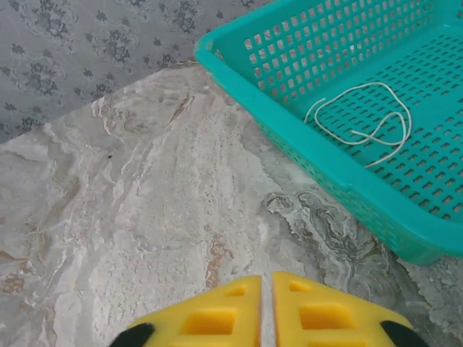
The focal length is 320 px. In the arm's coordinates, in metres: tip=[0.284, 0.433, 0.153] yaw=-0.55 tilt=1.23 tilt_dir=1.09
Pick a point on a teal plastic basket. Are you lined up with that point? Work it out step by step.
Teal plastic basket: at (328, 167)
Where the gripper would land if lowered straight down: below the picture
Offset right in the picture ≈ 0.026 m
Offset up in the picture ≈ 0.068 m
Picture right, in the arm's axes = (cos(yaw), sin(yaw)) = (cos(-0.55), sin(-0.55)) = (0.853, -0.523)
Picture up, in the arm's axes = (-sin(yaw), cos(yaw)) = (0.523, 0.853)
Move = offset right * picture right + offset up * picture up = 0.026 * (0.853, -0.523) + 0.068 * (0.523, 0.853) = (0.058, 0.044) m
New position = tip + move = (0.284, 0.433) + (0.058, 0.044) = (0.342, 0.477) m
Length of the move = sqrt(0.058^2 + 0.044^2) = 0.073 m
Lined up (within 0.02 m)? 0.073 >= 0.02, so no
